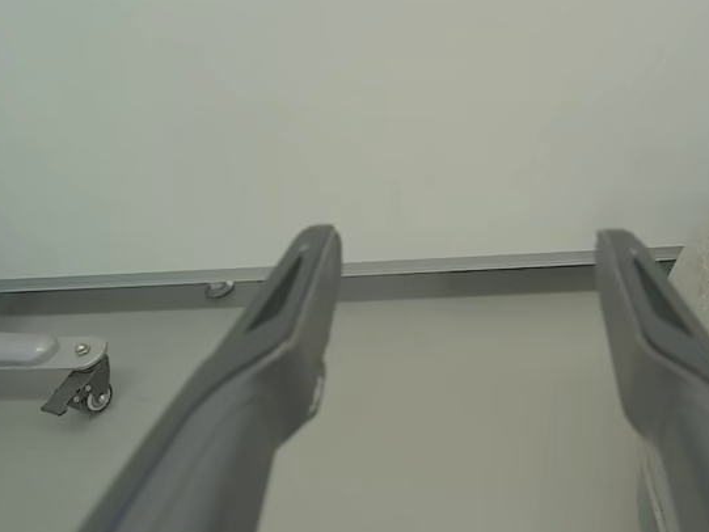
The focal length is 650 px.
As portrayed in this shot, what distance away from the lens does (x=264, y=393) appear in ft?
0.28

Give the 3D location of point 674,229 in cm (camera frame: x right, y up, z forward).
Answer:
(35.1, 3.7, 66.9)

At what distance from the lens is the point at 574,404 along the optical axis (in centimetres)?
64.8

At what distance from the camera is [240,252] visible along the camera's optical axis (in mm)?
784

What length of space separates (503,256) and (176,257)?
388 mm

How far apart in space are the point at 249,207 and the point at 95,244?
0.20 m

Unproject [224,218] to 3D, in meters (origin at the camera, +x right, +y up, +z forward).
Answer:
(-0.144, 0.055, 0.753)

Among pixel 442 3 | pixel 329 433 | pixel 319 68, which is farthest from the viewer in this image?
pixel 329 433

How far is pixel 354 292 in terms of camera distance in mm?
845

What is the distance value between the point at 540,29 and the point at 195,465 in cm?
56.8

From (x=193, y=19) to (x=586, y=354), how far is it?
52.9 cm

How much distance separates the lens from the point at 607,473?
0.58 meters

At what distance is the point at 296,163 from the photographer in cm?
69.0

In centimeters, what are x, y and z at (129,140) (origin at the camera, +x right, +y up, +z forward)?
(-23.6, 13.3, 70.5)

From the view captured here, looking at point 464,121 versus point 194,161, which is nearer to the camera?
point 464,121

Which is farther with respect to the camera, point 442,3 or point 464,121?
point 464,121

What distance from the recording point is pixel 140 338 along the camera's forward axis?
33.85 inches

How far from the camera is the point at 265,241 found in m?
0.77

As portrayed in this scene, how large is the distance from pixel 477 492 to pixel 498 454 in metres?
0.04

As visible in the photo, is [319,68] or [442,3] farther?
[319,68]

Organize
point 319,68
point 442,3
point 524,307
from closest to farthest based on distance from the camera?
point 442,3 → point 319,68 → point 524,307

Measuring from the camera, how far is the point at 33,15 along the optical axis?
0.63 m

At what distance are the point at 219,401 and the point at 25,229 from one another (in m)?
0.82
